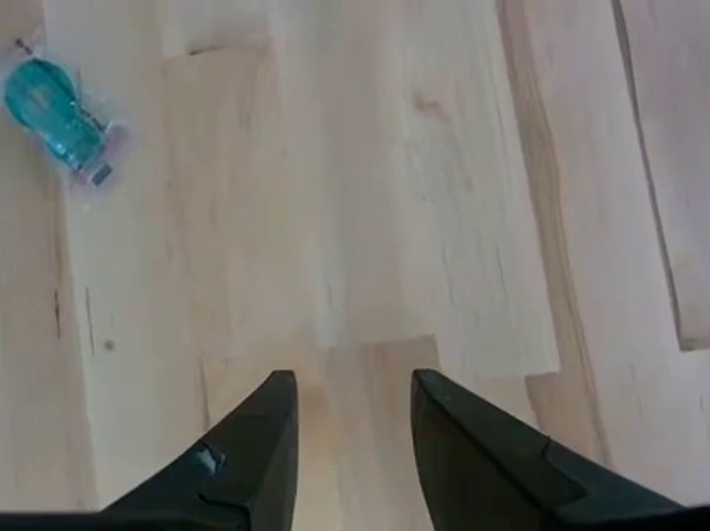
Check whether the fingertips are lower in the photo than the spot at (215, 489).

No.

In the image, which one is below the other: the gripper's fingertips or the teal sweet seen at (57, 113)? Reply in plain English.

The gripper's fingertips appear below the teal sweet seen at (57, 113) in the image.

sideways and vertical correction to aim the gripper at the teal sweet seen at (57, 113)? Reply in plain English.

4.2 in left and 2.0 in up.

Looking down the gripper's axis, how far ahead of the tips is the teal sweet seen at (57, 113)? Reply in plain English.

Looks like 4.9 in.

